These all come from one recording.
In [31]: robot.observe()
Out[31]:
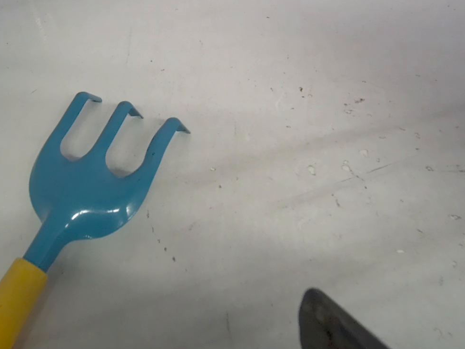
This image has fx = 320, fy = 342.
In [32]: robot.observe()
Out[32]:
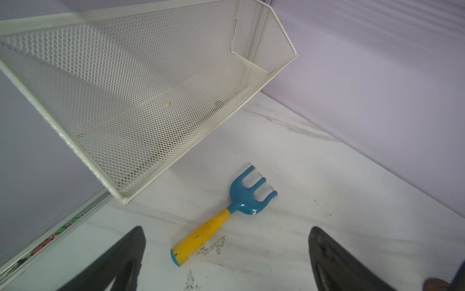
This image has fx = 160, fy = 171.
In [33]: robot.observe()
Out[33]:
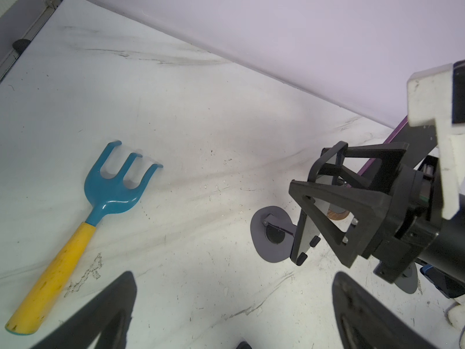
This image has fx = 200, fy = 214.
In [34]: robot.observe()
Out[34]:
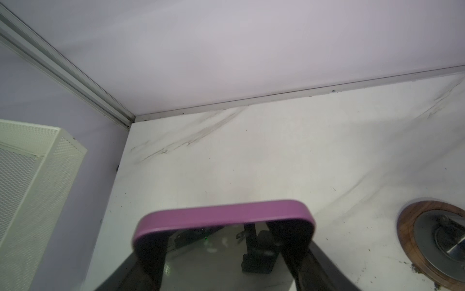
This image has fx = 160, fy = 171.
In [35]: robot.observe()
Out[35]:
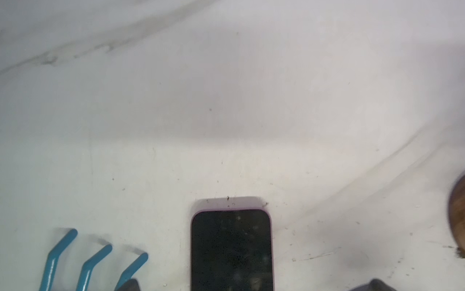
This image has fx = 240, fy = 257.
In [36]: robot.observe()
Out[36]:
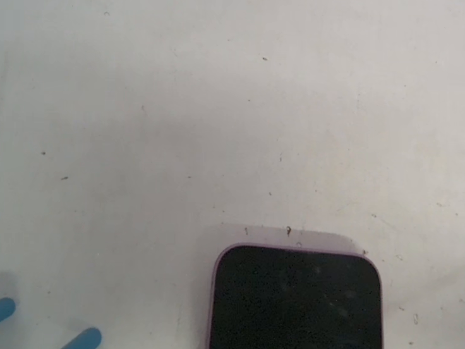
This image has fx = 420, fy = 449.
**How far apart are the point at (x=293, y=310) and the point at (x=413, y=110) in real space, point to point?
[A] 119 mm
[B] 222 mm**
A

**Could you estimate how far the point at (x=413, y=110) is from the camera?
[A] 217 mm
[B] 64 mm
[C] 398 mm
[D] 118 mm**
A

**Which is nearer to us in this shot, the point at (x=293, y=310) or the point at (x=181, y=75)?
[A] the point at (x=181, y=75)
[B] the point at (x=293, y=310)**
B

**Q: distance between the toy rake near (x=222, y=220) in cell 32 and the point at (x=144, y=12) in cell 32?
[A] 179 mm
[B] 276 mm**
B

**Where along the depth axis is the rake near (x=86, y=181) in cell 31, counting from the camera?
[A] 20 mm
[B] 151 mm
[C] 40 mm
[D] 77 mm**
B

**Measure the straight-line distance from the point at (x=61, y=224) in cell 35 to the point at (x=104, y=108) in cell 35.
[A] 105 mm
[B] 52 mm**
A

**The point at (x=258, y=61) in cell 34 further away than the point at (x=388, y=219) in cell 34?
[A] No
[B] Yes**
B

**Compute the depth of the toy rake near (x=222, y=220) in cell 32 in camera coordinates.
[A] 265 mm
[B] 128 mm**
A

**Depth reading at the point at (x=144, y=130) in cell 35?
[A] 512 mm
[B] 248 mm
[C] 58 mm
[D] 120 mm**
B

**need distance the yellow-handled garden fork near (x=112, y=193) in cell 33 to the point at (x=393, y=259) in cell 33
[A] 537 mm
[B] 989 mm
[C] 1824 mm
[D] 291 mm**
D

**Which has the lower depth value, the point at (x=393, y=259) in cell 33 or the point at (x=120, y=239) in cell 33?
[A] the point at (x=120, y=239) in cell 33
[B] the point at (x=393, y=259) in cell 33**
B

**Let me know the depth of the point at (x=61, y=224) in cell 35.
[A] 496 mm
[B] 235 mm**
B

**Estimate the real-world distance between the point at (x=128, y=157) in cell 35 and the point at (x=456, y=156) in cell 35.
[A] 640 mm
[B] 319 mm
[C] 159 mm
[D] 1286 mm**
B

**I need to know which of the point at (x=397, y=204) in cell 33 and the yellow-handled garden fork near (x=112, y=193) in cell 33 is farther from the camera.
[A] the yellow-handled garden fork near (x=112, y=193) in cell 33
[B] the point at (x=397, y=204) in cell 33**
A

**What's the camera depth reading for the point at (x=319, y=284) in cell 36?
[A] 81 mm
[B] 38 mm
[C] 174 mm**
C

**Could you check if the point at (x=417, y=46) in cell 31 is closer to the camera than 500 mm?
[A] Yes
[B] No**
A

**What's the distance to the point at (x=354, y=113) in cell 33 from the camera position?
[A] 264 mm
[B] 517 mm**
B

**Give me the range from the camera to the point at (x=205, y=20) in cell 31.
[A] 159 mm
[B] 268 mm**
B

